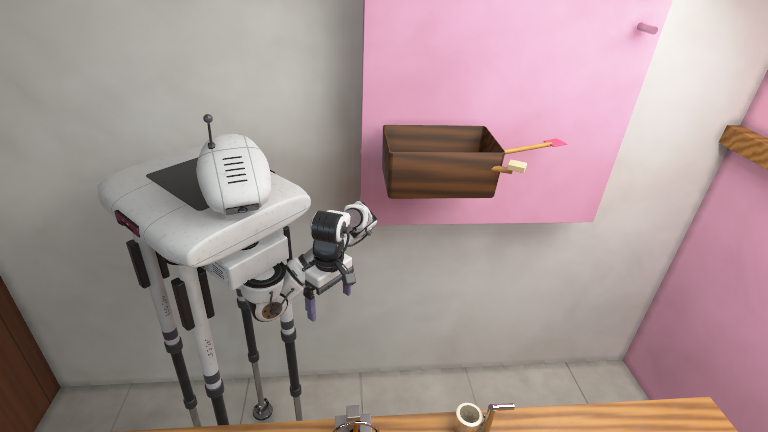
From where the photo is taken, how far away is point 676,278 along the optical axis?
7.225ft

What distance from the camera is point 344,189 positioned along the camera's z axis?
1835 mm

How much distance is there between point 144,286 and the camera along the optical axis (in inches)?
55.87

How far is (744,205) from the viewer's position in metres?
1.83

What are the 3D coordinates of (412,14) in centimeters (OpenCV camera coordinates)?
(8.5, -60.4, 133.5)

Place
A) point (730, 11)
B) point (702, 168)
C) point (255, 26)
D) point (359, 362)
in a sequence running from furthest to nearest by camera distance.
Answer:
1. point (359, 362)
2. point (702, 168)
3. point (730, 11)
4. point (255, 26)

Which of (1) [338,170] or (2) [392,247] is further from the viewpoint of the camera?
(2) [392,247]

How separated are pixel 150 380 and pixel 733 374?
2759mm

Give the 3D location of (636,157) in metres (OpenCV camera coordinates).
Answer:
(1.070, -0.248, 1.885)

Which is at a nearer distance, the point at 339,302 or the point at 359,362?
the point at 339,302

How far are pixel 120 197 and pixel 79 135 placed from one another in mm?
586

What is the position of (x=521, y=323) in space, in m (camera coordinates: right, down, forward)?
(0.734, 0.574, 2.377)

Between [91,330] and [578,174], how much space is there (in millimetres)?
2286

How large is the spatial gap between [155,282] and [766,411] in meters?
2.33

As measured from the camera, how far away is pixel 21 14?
1390 millimetres

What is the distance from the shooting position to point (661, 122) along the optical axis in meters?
1.81

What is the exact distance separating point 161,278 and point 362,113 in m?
0.85

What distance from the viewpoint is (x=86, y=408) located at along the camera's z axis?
7.259ft

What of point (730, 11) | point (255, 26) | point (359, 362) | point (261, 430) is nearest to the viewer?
point (261, 430)

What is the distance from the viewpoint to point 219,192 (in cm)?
108.3

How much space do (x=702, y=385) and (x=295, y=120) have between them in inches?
85.21

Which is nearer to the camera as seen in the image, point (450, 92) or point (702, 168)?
point (450, 92)

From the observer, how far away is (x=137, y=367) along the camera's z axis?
2282mm
